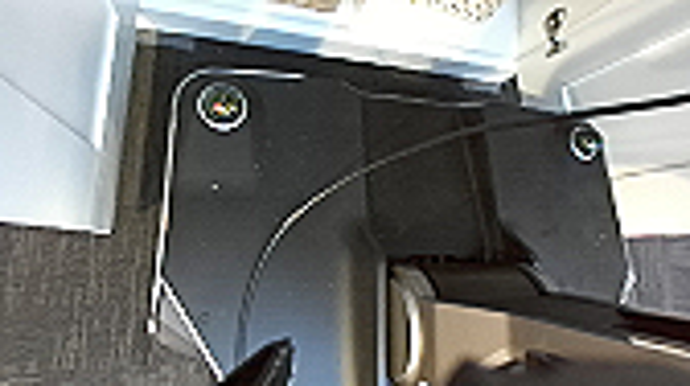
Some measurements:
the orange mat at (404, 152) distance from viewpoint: orange mat not found
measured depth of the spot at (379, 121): 53cm
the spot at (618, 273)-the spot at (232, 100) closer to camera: the spot at (232, 100)
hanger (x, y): not in view
